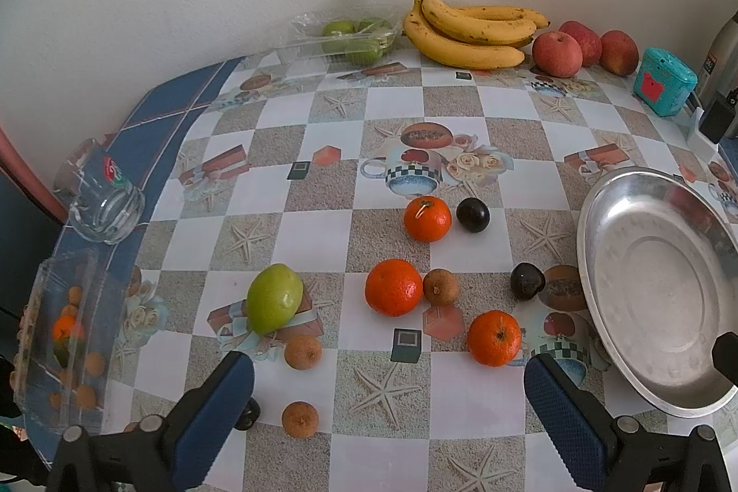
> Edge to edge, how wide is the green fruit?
roughly 3.9 cm
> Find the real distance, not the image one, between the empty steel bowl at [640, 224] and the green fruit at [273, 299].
It comes to 33.8 cm.
